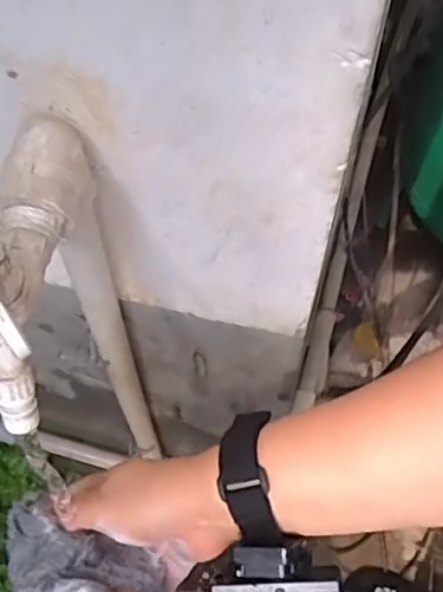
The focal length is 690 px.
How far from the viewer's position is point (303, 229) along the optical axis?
1.194 ft

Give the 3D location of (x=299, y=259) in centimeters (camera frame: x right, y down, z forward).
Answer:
(4.4, -2.0, 39.2)

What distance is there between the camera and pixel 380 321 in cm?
126.0

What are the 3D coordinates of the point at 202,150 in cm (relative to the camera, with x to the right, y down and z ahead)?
(-0.9, -6.8, 33.3)

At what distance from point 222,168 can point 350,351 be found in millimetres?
1039

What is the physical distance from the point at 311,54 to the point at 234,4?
3.3 cm

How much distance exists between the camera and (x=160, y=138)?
333mm

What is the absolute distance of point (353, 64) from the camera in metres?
0.260

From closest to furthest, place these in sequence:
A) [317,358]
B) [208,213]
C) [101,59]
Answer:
[101,59]
[208,213]
[317,358]

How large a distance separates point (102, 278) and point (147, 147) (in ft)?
0.385

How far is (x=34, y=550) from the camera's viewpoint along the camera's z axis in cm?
40.6

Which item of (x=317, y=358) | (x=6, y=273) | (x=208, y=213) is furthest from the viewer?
(x=317, y=358)

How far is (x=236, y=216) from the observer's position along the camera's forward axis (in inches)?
14.75

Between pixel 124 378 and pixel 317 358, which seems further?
pixel 317 358

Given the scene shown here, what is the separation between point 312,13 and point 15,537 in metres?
0.337

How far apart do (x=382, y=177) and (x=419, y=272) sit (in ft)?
0.740

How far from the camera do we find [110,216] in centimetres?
40.7

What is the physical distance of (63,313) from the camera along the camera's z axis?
1.879 ft

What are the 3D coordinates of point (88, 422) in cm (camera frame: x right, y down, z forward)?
(-18.1, 17.2, 92.9)

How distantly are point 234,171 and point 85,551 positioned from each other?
0.243 m

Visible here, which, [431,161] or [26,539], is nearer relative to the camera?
[26,539]

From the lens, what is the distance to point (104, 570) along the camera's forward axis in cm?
40.7

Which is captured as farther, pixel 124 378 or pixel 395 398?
pixel 124 378
